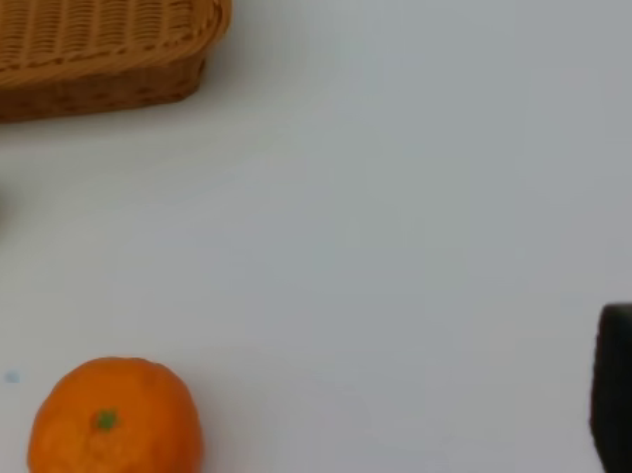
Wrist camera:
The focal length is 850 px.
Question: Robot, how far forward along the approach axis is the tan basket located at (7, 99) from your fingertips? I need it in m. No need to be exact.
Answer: 0.38

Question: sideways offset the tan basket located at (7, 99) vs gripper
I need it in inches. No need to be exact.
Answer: 6 to the left

